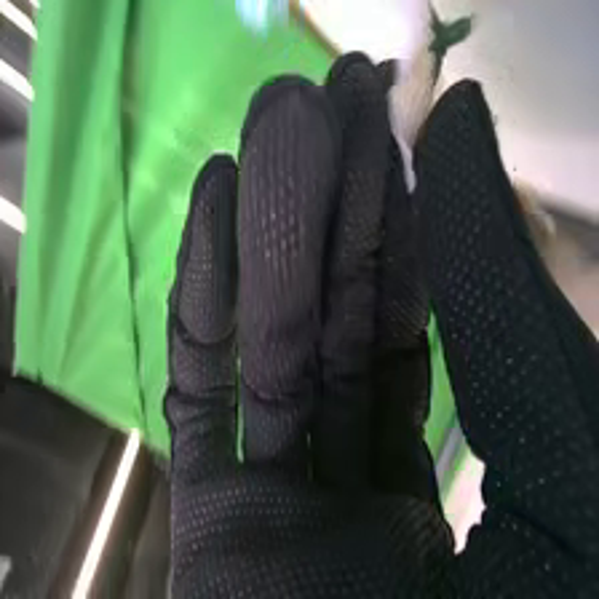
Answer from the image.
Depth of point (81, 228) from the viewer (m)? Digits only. 1.033
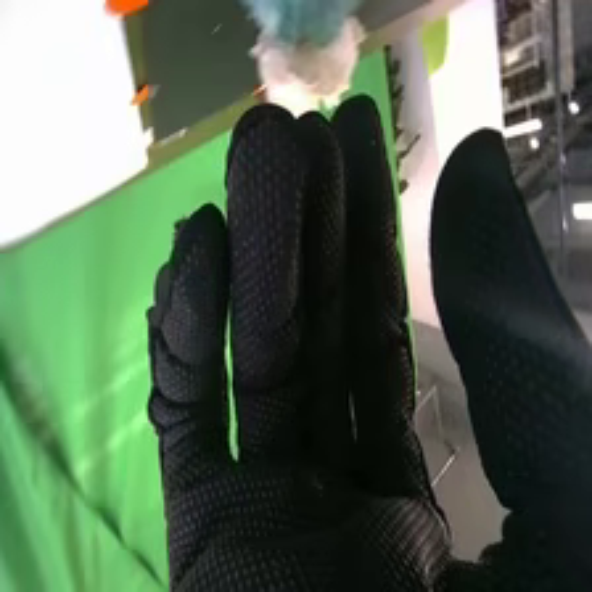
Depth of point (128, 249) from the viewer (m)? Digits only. 1.135
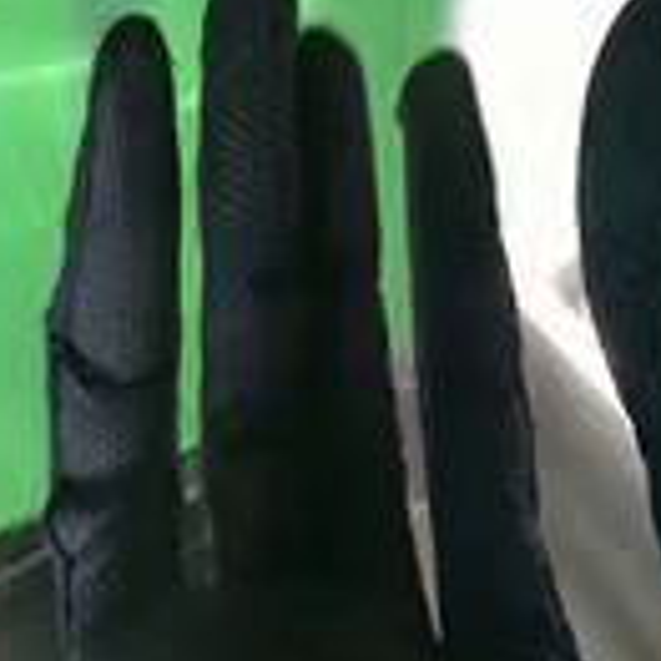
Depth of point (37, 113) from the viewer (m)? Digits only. 0.978
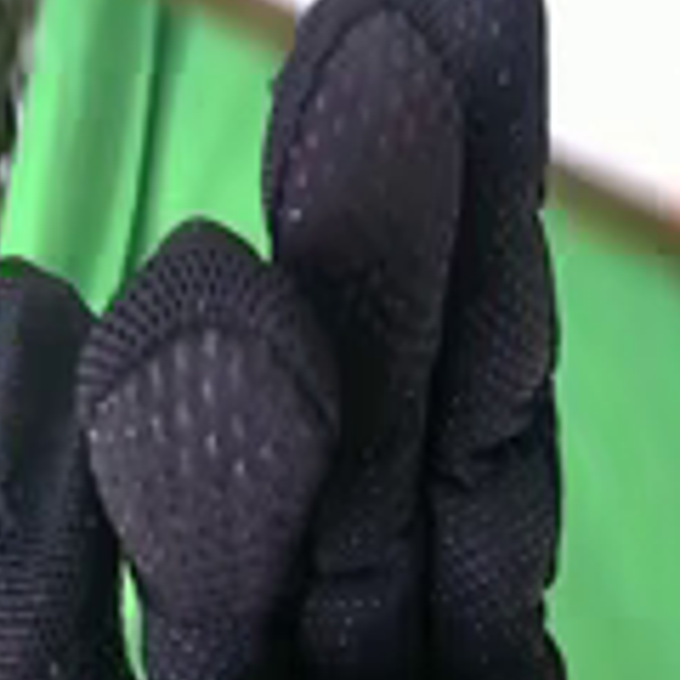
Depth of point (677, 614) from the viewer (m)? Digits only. 1.131
